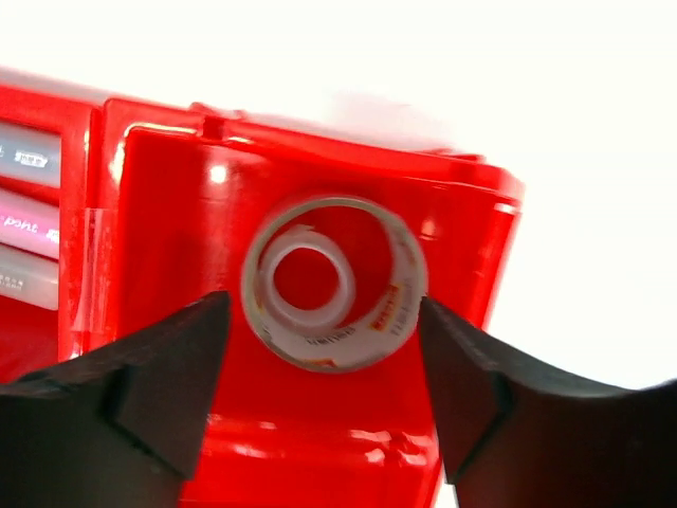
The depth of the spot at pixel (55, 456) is 6.1 cm.
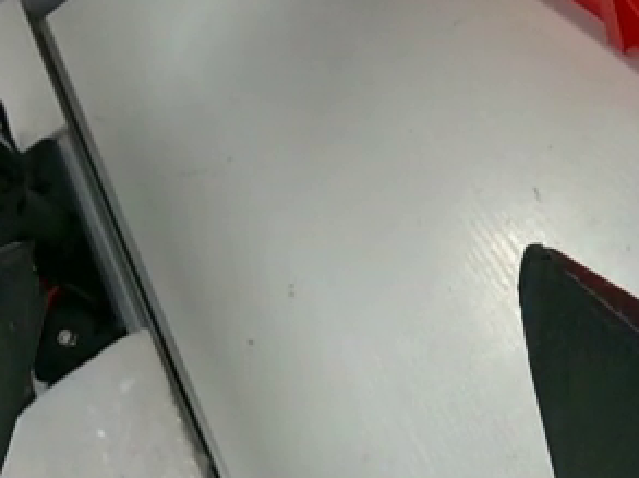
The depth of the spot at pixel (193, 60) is 66.4 cm.
